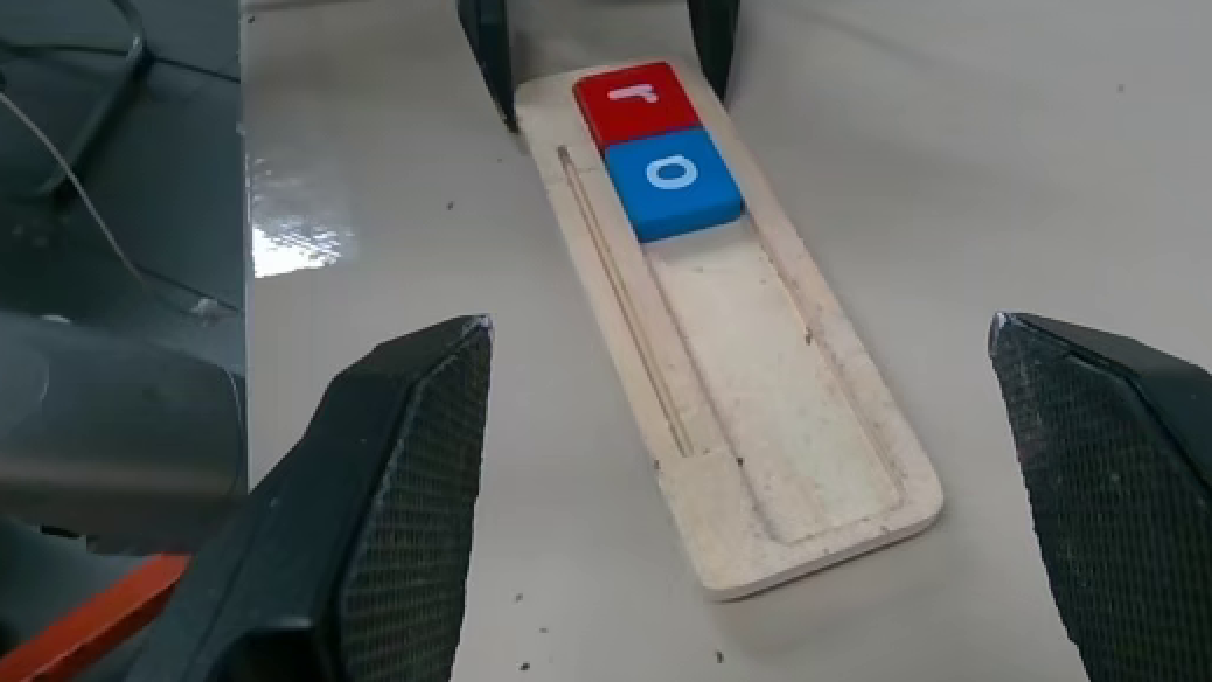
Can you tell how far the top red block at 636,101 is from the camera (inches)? about 11.1 inches
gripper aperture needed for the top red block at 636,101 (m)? about 0.031 metres
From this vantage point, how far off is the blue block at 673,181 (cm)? about 26.1 centimetres
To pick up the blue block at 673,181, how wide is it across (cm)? about 3.2 centimetres
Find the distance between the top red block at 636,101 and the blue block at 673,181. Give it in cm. about 3.5 centimetres
